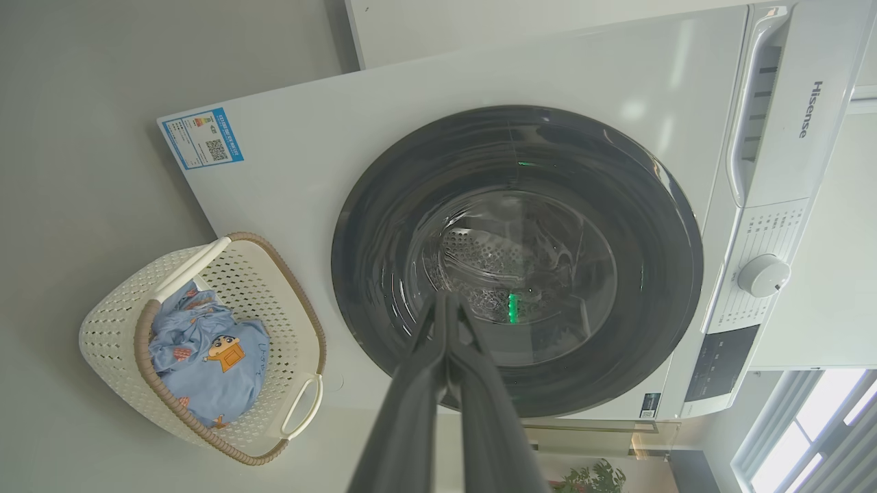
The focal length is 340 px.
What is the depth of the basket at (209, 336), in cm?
46.2
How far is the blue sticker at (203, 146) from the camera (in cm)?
43.0
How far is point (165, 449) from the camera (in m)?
0.445
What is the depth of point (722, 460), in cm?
309.1
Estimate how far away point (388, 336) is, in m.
0.533
